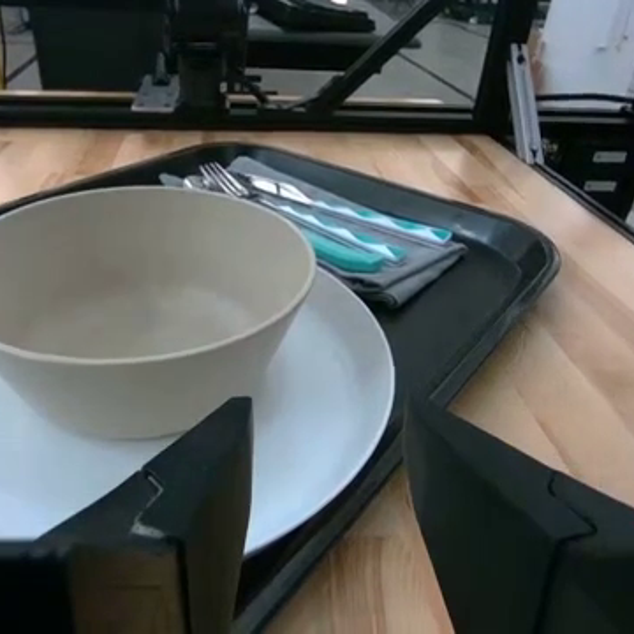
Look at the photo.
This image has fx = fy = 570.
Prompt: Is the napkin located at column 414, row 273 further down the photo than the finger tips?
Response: No.

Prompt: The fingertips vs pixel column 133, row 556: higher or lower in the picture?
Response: In the picture, the fingertips appear higher than pixel column 133, row 556.

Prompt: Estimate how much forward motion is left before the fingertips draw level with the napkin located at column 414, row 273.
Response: Along the tool axis, the napkin located at column 414, row 273 sits beyond the tool tip by 11.0 inches.

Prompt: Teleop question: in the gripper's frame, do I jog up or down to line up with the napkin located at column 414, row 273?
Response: For pointing at the napkin located at column 414, row 273, the required vertical shift in the tool frame is down.

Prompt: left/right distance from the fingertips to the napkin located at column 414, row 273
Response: Measured left/right from the fingertips, the napkin located at column 414, row 273 sits 3.2 inches to the right.

